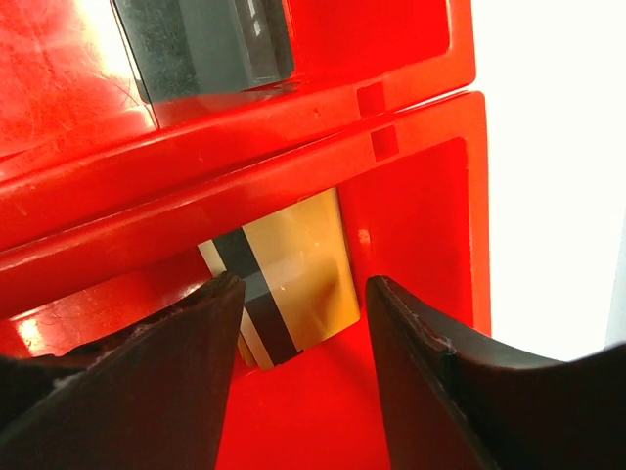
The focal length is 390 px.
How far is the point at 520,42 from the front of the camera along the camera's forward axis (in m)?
0.208

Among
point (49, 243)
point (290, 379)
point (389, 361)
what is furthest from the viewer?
point (290, 379)

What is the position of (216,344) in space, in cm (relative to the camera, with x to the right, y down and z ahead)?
(-2.7, 3.2, 11.0)

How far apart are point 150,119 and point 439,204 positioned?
0.099 meters

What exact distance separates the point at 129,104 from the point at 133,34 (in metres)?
0.021

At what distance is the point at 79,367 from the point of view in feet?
0.161

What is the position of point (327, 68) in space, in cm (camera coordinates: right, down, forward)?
(0.6, -5.7, 13.3)

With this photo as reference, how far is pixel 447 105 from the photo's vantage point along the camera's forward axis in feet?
0.311

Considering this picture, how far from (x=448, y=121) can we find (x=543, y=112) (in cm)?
17.8

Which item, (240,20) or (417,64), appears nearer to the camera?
(417,64)

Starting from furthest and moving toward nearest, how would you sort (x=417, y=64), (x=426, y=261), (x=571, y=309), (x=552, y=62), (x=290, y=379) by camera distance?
(x=571, y=309) → (x=552, y=62) → (x=290, y=379) → (x=426, y=261) → (x=417, y=64)

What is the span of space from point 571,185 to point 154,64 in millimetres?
274

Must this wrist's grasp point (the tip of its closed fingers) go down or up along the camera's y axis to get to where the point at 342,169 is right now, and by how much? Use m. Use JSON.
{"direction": "up", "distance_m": 0.032}

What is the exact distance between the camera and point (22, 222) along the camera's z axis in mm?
61

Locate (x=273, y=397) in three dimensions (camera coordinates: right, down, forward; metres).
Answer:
(-0.016, 0.072, 0.167)

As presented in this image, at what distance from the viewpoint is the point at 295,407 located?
0.161 meters

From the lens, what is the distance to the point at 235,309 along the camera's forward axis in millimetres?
134

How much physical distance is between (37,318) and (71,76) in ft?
0.269

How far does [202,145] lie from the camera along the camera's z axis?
0.071 m

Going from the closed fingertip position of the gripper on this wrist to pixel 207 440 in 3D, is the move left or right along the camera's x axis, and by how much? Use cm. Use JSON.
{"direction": "left", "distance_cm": 2.5}

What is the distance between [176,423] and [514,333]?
273mm

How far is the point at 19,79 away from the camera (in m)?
0.112

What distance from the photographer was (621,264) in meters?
0.333

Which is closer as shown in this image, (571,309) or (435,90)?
(435,90)

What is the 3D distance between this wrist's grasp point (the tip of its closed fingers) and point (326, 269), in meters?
0.028

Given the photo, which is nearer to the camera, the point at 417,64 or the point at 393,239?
the point at 417,64

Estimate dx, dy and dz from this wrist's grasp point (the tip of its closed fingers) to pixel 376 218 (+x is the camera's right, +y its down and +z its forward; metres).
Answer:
(0.028, -0.024, 0.001)
